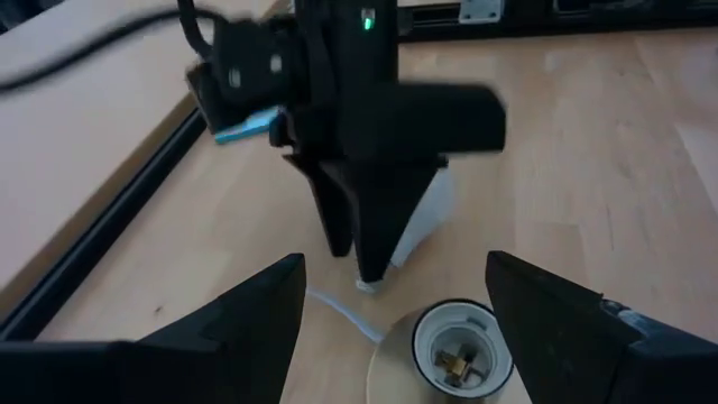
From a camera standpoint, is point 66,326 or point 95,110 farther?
point 95,110

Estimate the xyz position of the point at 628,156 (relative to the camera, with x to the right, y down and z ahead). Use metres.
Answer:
(0.214, -0.039, 0.288)

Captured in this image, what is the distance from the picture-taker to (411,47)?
0.460m

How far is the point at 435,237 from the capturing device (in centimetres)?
26.9

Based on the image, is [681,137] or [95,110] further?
[95,110]

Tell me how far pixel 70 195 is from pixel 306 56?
13.62 inches

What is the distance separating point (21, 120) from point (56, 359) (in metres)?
0.671

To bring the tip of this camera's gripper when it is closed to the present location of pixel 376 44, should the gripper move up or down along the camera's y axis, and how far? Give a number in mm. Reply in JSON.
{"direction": "up", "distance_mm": 94}

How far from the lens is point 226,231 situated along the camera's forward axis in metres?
0.309

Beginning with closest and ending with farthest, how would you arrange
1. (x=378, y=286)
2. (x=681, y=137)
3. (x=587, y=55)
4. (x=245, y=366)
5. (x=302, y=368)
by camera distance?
1. (x=245, y=366)
2. (x=302, y=368)
3. (x=378, y=286)
4. (x=681, y=137)
5. (x=587, y=55)

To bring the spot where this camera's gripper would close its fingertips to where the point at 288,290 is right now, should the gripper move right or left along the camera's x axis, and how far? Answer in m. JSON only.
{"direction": "left", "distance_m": 0.028}

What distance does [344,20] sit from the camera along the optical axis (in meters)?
0.165

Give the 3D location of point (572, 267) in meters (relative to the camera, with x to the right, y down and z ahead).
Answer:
(0.137, 0.041, 0.235)

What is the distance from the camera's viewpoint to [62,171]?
0.407m

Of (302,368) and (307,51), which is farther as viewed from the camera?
(302,368)

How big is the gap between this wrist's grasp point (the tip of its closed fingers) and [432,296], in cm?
14.1

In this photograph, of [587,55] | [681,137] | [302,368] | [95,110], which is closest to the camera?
[302,368]

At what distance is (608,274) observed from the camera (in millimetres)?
228

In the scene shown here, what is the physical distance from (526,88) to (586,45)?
0.347 feet

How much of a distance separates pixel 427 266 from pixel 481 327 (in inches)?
4.26

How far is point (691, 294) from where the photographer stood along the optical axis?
0.212m

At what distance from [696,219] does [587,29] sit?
275mm

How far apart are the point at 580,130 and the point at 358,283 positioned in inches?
9.29

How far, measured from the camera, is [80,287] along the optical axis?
0.294 m

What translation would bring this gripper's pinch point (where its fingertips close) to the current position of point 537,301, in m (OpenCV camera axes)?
(0.029, 0.002, -0.030)

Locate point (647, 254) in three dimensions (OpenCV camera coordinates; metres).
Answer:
(0.185, 0.032, 0.232)

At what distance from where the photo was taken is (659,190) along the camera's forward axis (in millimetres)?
262
